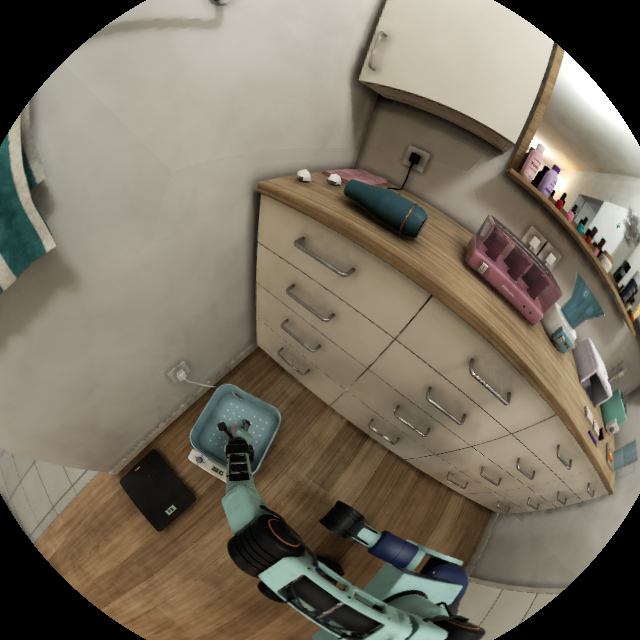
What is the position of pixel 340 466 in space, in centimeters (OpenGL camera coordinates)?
(9.4, -67.5, -85.3)

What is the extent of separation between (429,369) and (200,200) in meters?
0.65

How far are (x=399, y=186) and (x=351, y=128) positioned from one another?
29.1 centimetres

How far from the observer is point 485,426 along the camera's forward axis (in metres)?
0.44

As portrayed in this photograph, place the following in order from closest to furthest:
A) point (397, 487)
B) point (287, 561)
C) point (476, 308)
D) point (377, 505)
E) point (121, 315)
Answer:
point (287, 561), point (476, 308), point (121, 315), point (377, 505), point (397, 487)

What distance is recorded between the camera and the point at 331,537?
2.055 feet

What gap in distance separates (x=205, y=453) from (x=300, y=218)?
34.17 inches

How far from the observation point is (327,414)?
1000 millimetres

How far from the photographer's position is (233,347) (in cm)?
93.1

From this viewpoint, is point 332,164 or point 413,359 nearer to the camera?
point 413,359

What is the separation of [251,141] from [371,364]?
2.161 ft

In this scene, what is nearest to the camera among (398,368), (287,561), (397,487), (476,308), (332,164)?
(287,561)

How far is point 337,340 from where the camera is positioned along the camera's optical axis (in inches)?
24.66

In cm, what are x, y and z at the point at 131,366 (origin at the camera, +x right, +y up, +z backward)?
(-53.6, -13.2, -45.2)

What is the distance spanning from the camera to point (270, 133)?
0.38 metres

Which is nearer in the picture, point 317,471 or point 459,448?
point 459,448

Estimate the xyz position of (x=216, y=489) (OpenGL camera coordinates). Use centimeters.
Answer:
(-44.1, -72.3, -66.5)

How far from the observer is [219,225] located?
0.47 m

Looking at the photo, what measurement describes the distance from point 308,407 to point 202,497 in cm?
67.4

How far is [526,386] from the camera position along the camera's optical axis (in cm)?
30.7

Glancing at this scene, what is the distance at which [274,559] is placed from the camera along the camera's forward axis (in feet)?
0.53

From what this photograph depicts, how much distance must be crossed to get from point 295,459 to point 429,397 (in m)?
0.68
